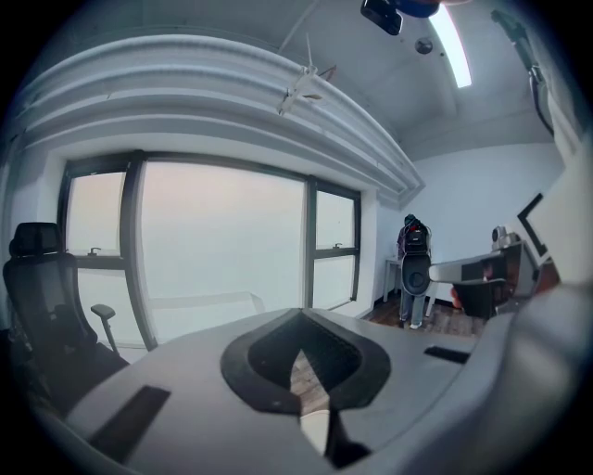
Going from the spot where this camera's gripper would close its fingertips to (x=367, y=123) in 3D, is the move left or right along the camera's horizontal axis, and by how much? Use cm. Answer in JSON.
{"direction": "right", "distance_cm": 54.1}

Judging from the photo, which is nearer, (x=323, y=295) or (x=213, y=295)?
(x=213, y=295)

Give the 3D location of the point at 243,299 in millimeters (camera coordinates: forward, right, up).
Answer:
(1244, -534, -600)

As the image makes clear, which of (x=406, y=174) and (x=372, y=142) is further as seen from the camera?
(x=406, y=174)

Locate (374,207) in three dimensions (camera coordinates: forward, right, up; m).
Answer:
(1.810, 1.086, 0.430)

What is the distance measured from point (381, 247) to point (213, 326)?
231.0 cm

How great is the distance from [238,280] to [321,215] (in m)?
1.174

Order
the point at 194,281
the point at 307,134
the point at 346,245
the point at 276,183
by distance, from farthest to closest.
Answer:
the point at 346,245, the point at 276,183, the point at 307,134, the point at 194,281

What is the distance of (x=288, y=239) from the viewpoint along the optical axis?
1487mm

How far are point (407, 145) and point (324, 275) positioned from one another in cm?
299.7

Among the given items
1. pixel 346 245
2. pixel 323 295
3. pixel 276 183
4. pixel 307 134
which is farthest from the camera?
pixel 346 245

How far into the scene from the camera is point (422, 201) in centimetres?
196.2

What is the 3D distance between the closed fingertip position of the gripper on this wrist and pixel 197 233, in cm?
126.3

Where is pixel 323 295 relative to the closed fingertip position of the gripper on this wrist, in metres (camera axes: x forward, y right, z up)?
(1.657, 0.335, -0.719)

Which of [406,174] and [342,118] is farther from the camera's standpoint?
[406,174]

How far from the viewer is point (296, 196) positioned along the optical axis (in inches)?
60.11

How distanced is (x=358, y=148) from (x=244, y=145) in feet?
3.636

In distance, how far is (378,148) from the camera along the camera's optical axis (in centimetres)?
121.2

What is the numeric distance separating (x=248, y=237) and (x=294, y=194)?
68.4 cm

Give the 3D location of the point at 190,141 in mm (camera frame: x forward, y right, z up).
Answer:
(754, -794, 711)

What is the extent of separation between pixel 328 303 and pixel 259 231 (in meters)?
1.366

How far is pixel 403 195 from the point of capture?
2.260 meters

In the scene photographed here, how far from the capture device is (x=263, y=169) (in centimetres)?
126.6

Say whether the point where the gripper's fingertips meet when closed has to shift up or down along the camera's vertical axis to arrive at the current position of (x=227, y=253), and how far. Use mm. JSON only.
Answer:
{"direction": "down", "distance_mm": 91}

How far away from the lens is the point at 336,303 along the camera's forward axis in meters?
1.916

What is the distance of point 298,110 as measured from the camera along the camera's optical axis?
794 millimetres

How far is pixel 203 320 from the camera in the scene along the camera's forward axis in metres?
1.038
